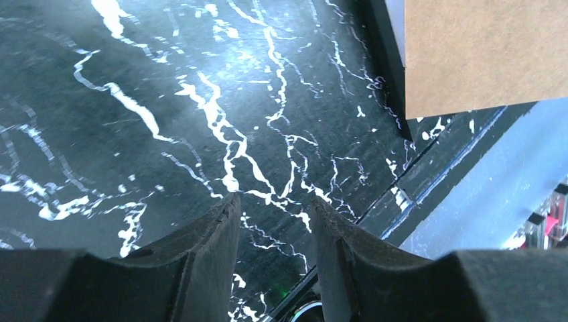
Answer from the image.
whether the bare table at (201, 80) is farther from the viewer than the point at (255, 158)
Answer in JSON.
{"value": false}

